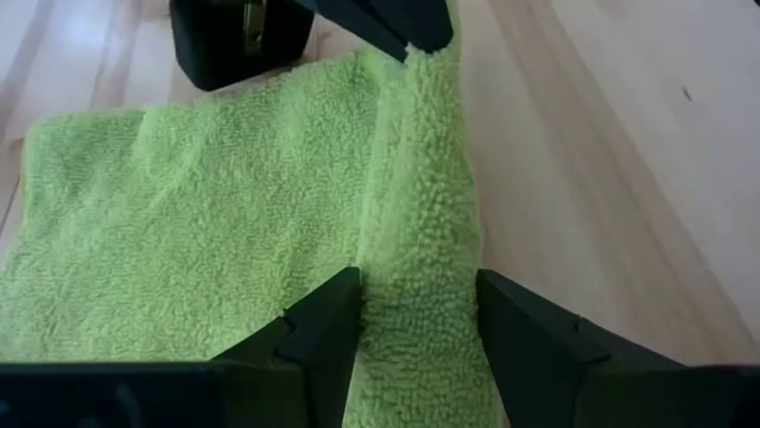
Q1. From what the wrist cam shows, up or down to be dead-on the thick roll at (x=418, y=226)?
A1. up

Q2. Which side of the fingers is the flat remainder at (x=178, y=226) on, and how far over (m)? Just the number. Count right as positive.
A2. -0.10

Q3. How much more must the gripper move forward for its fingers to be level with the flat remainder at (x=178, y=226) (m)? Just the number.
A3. 0.06

